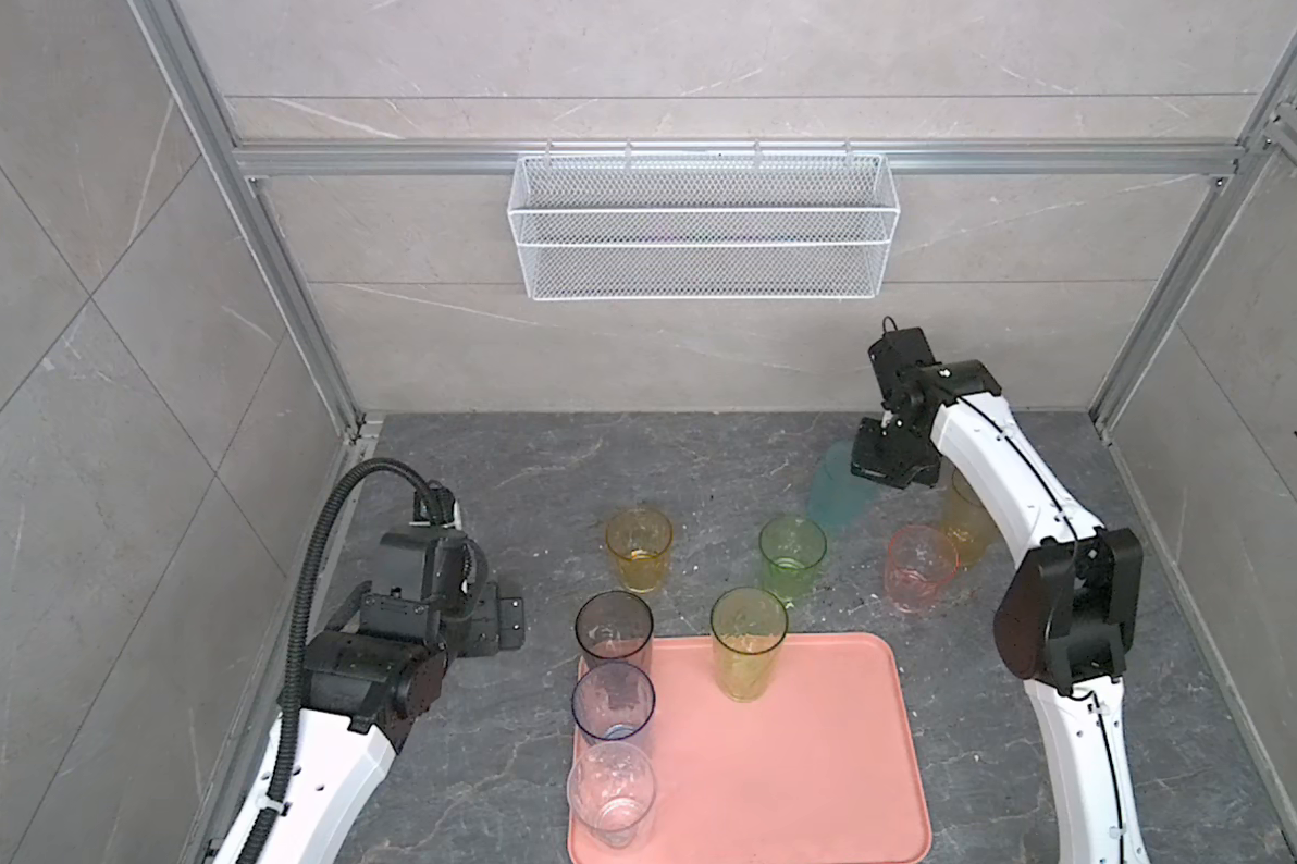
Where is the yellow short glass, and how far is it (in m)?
(642, 562), 0.972 m
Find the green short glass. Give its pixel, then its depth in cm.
(789, 557), 104.7 cm
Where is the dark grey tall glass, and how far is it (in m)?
(606, 620), 0.843 m
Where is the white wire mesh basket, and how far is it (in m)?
(737, 237), 0.965 m
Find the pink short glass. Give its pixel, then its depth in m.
(915, 569), 1.041 m
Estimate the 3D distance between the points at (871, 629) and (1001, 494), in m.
0.361
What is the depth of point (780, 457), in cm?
119.1
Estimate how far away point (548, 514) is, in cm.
111.5
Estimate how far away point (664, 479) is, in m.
1.158
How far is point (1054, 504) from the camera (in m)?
0.655
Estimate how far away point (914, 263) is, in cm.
106.8
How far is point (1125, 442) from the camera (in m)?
1.258
